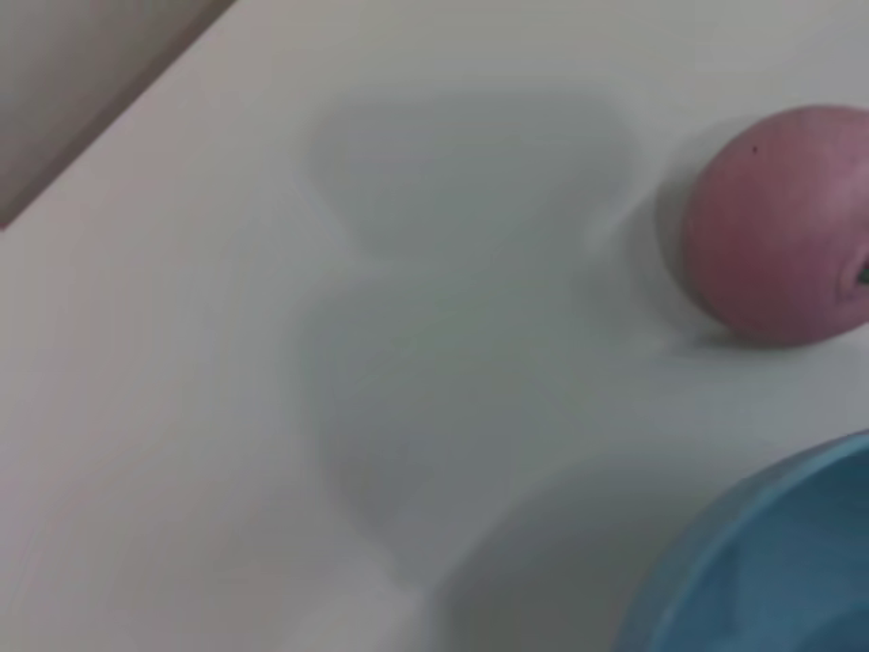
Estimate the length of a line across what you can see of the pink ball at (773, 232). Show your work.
Real size ≈ 6.3 cm
Edge pixels: (773, 116), (773, 345)
Size in the image = 345 − 116 = 229 px
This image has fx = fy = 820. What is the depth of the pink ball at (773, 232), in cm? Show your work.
Distance from the camera = focal length × real size / size in the image = 820 × 6.3 / 229 = 22.6 cm
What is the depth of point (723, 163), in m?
0.229
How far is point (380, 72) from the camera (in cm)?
28.6
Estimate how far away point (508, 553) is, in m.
0.254
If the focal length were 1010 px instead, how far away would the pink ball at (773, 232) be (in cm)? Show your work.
Distance from the camera = focal length × real size / size in the image = 1010 × 6.3 / 229 = 27.8 cm
